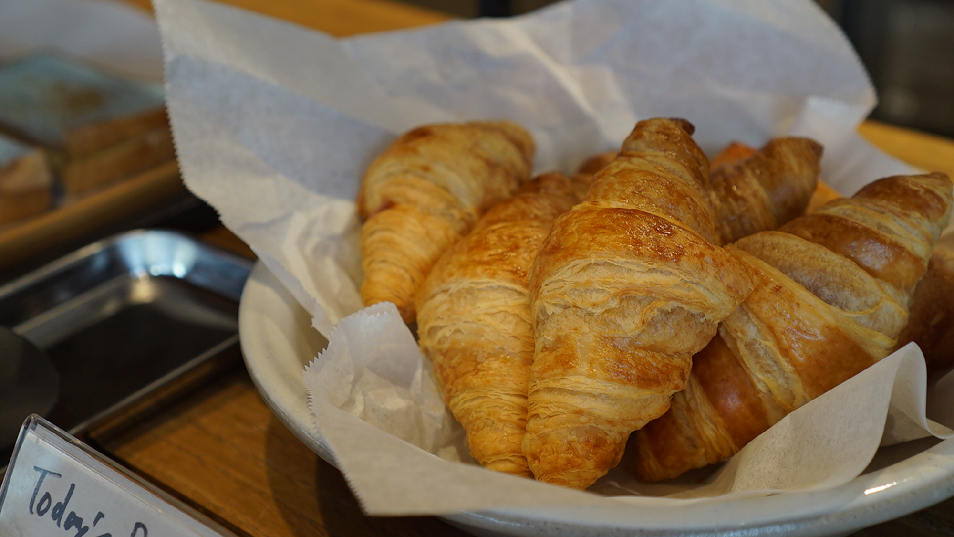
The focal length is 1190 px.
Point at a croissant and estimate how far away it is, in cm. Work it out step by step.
Position in the image: (623, 302)
Endpoints: (560, 482), (686, 121)
Apparent size = sqrt((686 - 560)^2 + (482 - 121)^2) = 382 px
Real size ≈ 13.5 cm
Depth = focal length * real size / apparent size = 1190 * 13.5 / 382 = 42.1 cm
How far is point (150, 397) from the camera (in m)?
0.512
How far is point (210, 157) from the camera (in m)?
0.539
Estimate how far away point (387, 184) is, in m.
0.542
